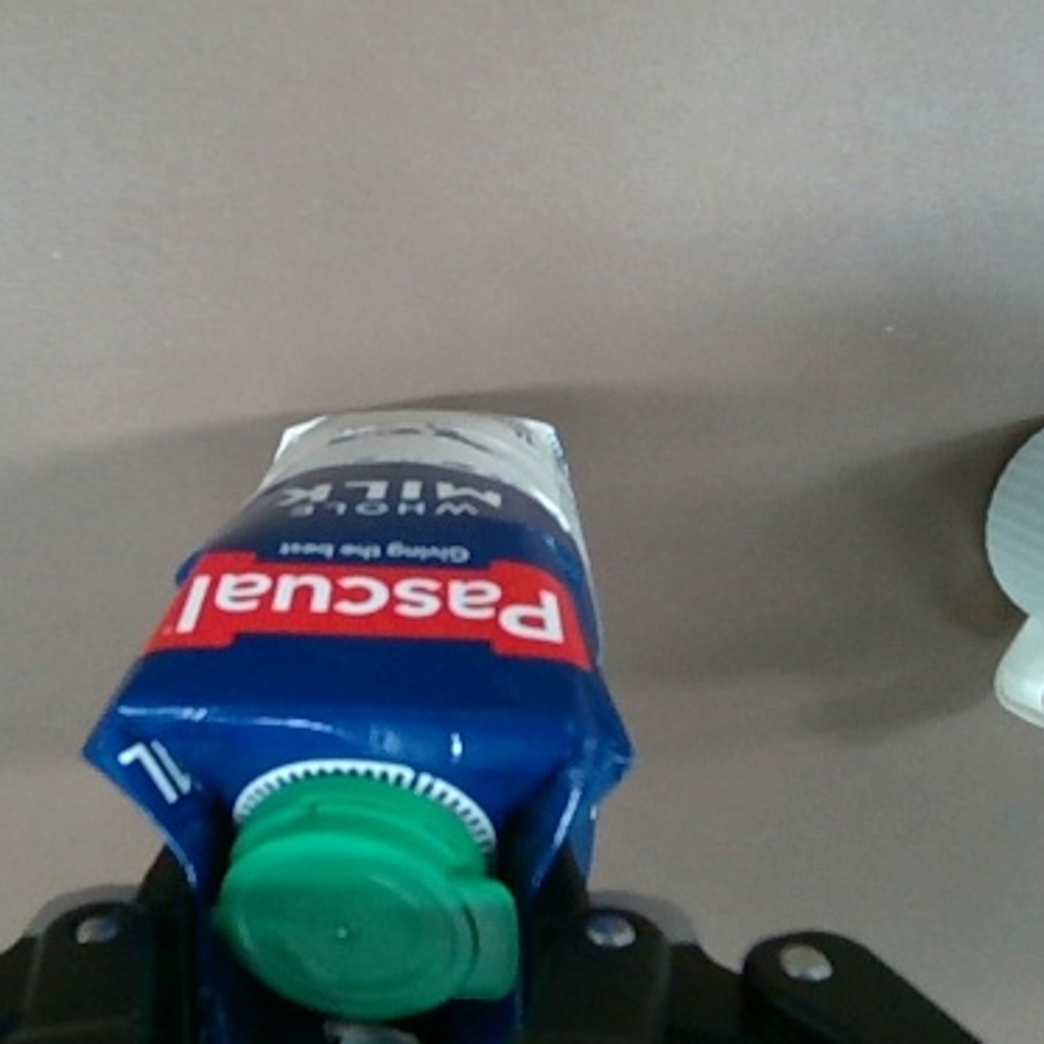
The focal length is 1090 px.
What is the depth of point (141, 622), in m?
0.34
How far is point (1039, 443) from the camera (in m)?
0.34
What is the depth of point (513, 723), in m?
0.12
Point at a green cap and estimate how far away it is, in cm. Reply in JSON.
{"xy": [362, 902], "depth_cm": 12.0}
